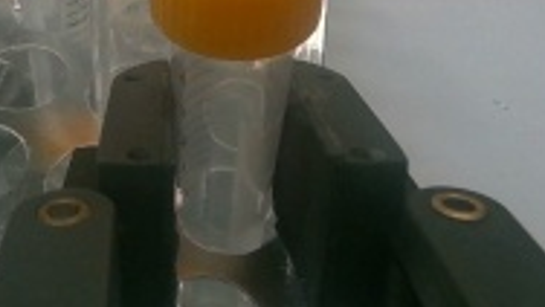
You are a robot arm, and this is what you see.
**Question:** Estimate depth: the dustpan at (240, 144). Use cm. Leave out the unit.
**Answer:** no dustpan in this image

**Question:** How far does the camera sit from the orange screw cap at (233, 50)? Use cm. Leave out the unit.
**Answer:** 6.5

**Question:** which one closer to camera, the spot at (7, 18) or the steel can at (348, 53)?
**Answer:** not in the image

